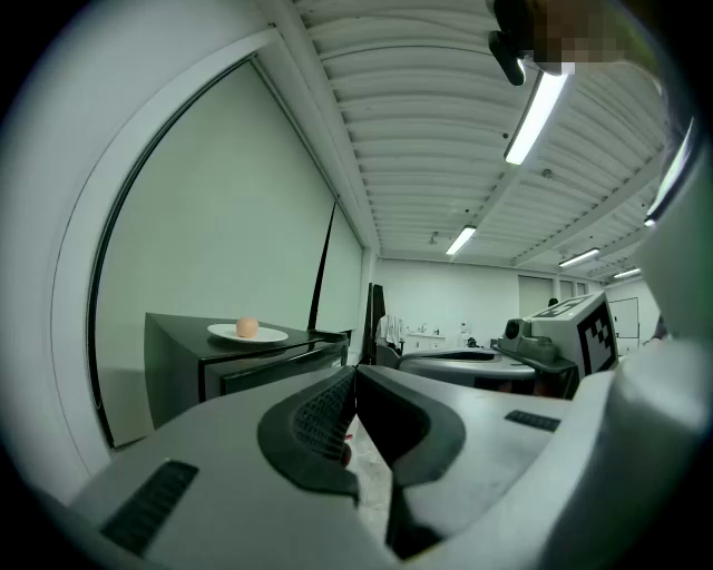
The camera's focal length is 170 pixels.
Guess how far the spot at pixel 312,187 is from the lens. 1.542m
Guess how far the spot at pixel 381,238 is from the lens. 3.998m
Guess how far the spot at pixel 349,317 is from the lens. 3.116m
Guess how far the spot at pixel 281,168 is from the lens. 1.069m
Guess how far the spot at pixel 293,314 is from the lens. 1.505m
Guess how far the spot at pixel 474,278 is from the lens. 3.981m
